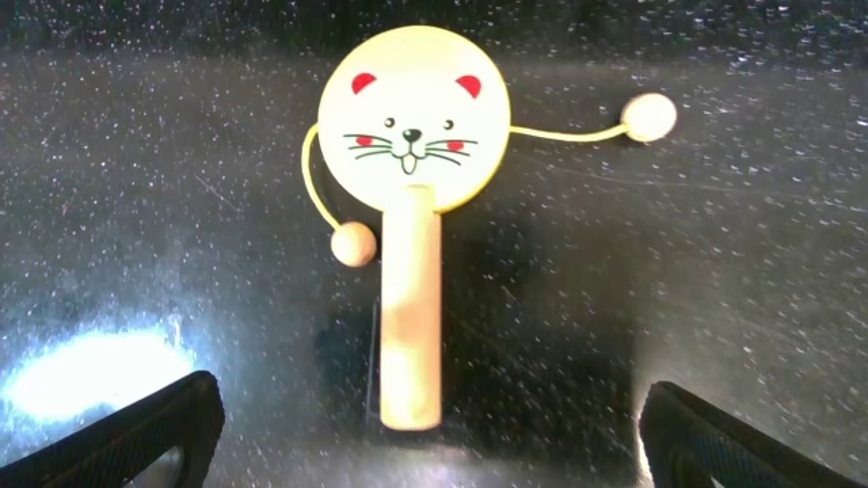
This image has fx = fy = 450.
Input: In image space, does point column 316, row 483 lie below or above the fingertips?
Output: Below.
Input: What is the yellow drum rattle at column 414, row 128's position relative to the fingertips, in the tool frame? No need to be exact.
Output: Left: 6 mm, up: 47 mm, forward: 43 mm.
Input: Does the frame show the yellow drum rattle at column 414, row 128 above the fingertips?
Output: Yes.
